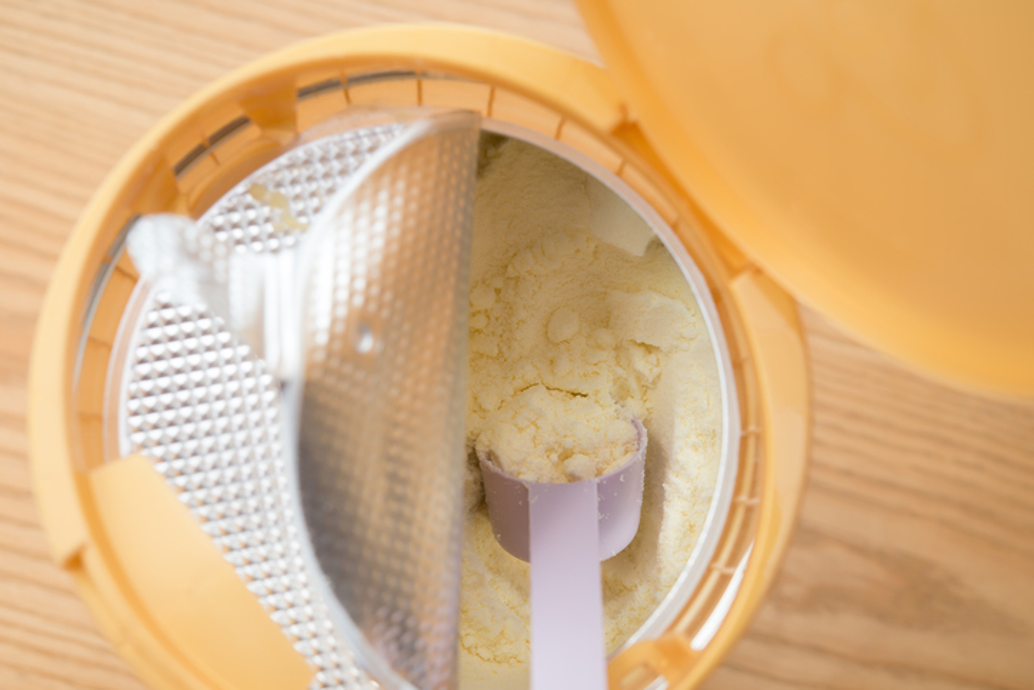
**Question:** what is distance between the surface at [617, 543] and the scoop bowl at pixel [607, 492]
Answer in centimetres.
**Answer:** 1.4 centimetres

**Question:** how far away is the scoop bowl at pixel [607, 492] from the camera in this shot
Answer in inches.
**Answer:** 6.8 inches

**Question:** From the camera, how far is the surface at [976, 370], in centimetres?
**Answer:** 12.2 centimetres

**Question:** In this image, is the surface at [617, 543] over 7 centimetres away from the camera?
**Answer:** yep

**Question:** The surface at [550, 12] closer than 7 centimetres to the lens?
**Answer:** nope

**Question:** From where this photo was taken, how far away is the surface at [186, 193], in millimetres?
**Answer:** 148 millimetres

